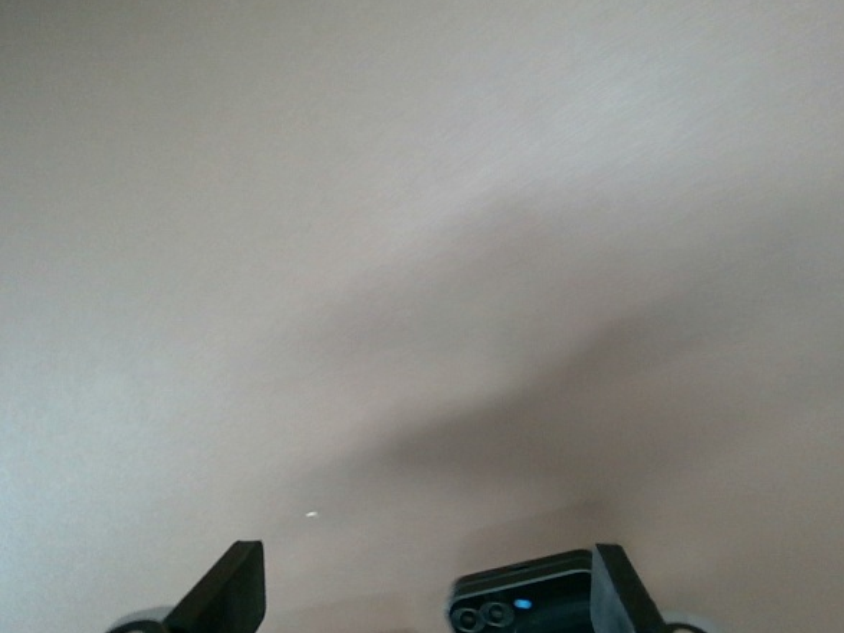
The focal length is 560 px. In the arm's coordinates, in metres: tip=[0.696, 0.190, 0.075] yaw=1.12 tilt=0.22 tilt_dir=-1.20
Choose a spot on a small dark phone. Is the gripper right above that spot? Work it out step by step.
Small dark phone: pixel (519, 619)
Spot straight below the gripper: (468, 444)
Offset right in the image ≈ 0.023 m
Offset up in the image ≈ -0.075 m
Image right, in the arm's axes = (cos(yaw), sin(yaw)) = (cos(1.12), sin(1.12)) = (0.436, 0.900)
Image up, in the arm's axes = (-sin(yaw), cos(yaw)) = (-0.900, 0.436)
Move = offset right × image right + offset up × image up = 0.023 × (0.436, 0.900) + (-0.075) × (-0.900, 0.436) = (0.078, -0.012) m
Goal = tip + move = (0.696, 0.190) + (0.078, -0.012) = (0.774, 0.178) m
Distance to move = √(0.078² + (-0.012)²) = 0.079 m
Lined up (within 0.02 m)? 0.079 ≥ 0.02, so no
